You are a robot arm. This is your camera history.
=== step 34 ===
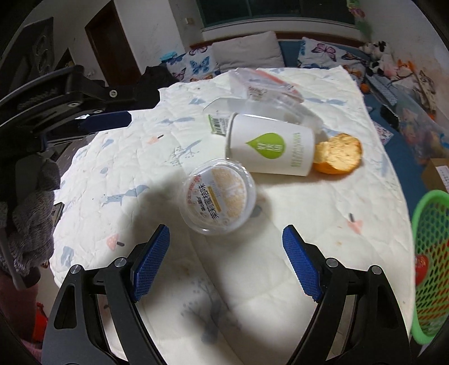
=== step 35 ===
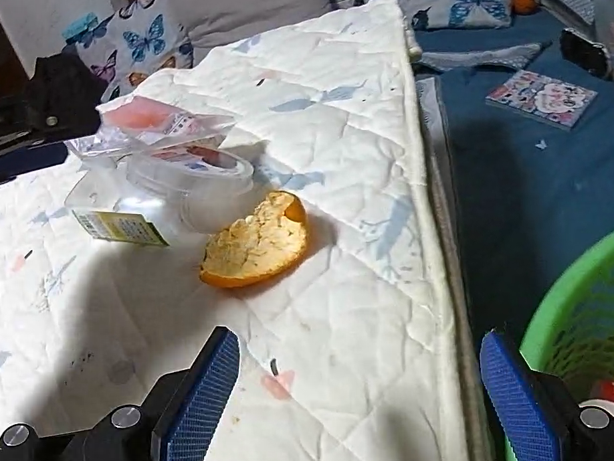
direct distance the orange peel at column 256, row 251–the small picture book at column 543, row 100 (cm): 78
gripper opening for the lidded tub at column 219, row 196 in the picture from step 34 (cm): 7
